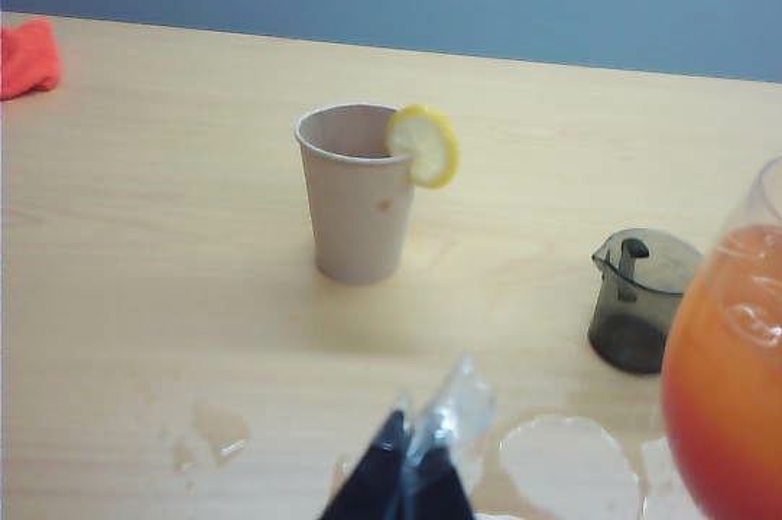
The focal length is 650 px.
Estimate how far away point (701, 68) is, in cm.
198.7
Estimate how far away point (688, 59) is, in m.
1.968
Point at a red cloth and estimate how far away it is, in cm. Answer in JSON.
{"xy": [31, 65], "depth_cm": 58.5}
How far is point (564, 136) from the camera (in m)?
0.624
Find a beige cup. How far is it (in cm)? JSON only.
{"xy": [362, 191], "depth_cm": 36.3}
